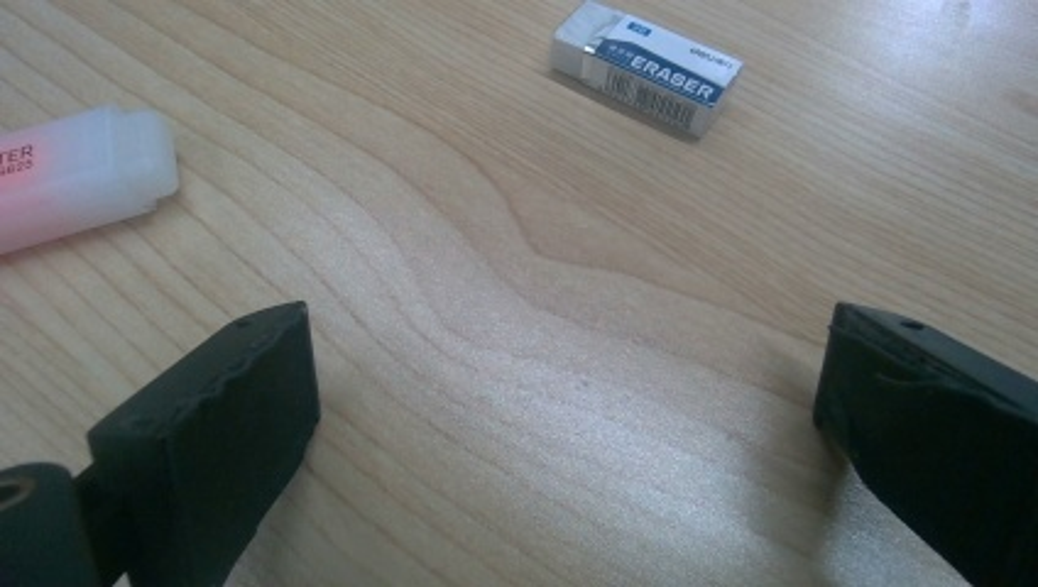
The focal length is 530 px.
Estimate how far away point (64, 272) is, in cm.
11.1
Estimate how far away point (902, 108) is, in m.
0.132
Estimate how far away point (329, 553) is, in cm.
8.7
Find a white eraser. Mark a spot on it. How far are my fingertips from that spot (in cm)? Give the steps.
Where the fingertips would meet: pixel (559, 334), depth ≈ 11.2 cm
White eraser: pixel (647, 67), depth ≈ 12.2 cm
Forward = object depth − fingertip depth = 12.2 − 11.2 = 1.0 cm
Right of the fingertips ≈ 2.1 cm
Down from the fingertips ≈ -6.1 cm
Straight-line distance = √(forward² + right² + down²) = √(1.0² + 2.1² + (-6.1)²) = 6.5 cm
